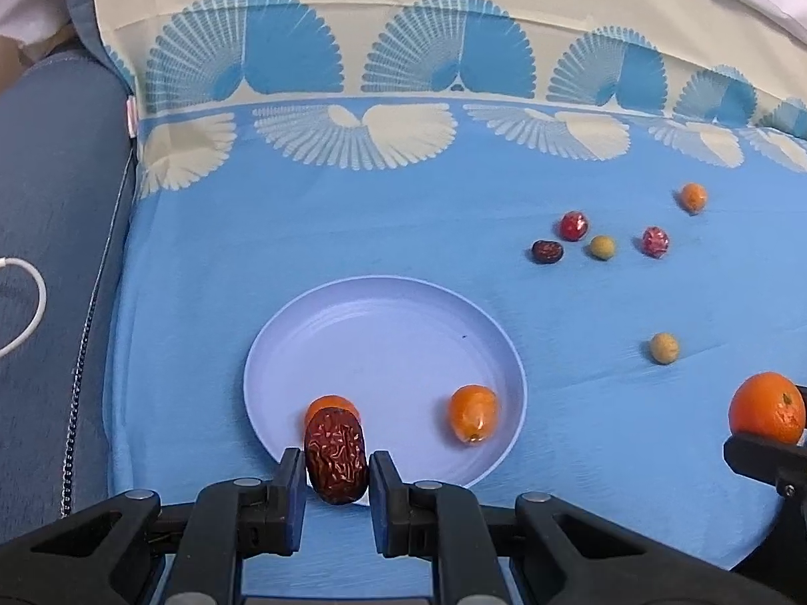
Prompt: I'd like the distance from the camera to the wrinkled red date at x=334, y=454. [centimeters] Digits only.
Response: 14.6

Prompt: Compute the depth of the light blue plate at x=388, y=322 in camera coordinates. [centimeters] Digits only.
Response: 39.5

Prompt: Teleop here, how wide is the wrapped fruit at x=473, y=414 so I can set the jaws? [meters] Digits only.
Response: 0.037

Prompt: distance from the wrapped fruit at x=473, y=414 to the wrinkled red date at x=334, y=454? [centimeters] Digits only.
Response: 19.0

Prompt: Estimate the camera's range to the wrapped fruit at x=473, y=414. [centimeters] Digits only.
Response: 31.4

